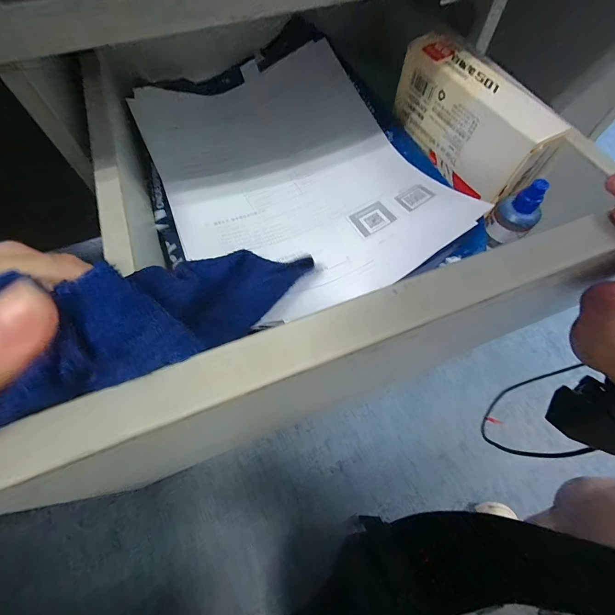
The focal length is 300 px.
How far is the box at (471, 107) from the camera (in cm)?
25.9
